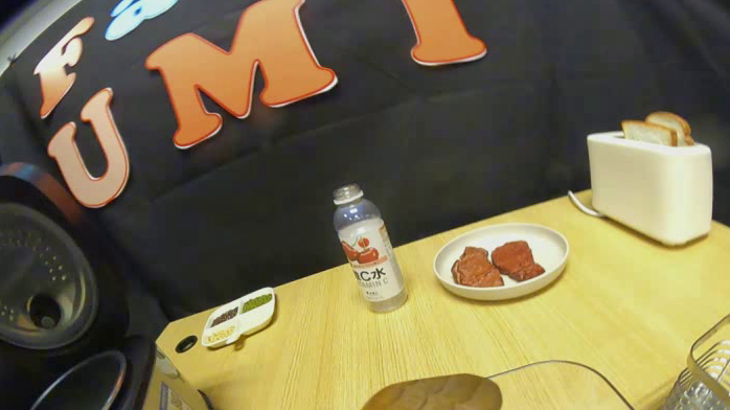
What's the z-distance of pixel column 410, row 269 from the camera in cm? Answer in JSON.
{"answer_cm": 57.1}
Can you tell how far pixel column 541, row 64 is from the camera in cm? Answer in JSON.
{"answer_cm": 59.8}
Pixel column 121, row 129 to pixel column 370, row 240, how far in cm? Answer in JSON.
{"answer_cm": 67.5}
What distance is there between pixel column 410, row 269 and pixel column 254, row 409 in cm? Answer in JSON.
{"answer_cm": 36.4}
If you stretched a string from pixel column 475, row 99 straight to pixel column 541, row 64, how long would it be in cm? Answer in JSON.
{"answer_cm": 19.2}
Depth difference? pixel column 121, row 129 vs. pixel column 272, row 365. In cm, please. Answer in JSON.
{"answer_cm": 21.2}
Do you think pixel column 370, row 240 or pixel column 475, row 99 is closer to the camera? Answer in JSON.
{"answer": "pixel column 370, row 240"}
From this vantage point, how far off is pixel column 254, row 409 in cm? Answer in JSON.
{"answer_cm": 32.6}
